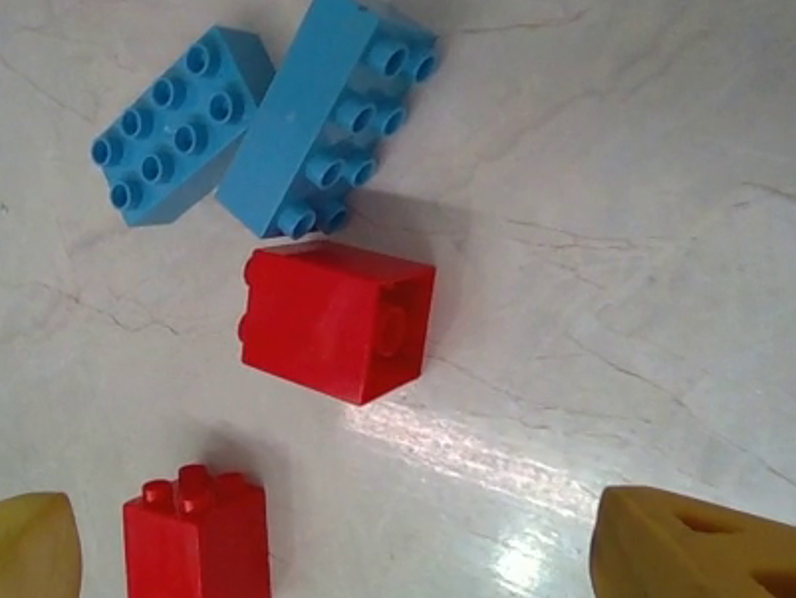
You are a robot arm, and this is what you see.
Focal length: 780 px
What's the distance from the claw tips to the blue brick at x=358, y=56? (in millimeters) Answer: Around 119 mm, I'd say.
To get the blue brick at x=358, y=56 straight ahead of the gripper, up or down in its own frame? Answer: The gripper should go up.
